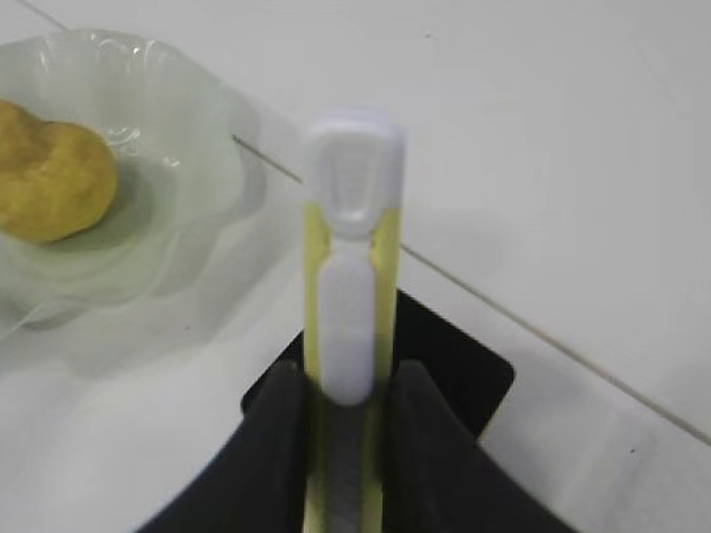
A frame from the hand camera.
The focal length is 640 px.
Point (x=595, y=364) or point (x=414, y=115): which one is farther away from the camera?
point (x=414, y=115)
From the viewpoint of this shot, is point (x=672, y=431) under 0.4 metres away? Answer yes or no.
yes
If I'm looking through this camera, how far away is point (x=102, y=8)?
approximately 0.518 metres
please estimate depth for point (x=661, y=125)
approximately 0.442 metres
i need the depth for point (x=684, y=94)
approximately 0.457 metres
depth of point (x=663, y=274)
approximately 0.379 metres
